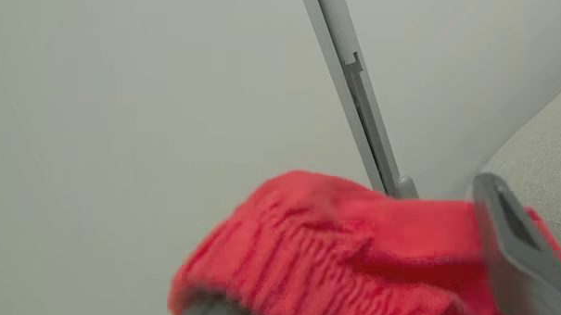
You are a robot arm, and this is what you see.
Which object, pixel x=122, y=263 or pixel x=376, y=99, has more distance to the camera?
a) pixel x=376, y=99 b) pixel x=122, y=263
a)
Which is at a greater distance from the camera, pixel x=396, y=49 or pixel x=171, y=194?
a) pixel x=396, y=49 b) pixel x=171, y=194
a)
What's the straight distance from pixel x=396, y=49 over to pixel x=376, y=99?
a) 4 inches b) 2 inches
a)
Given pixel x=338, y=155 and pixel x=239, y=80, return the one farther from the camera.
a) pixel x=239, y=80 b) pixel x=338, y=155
b)
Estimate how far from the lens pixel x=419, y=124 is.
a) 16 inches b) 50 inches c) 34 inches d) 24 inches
c)
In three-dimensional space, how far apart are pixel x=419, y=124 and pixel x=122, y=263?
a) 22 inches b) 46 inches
a)
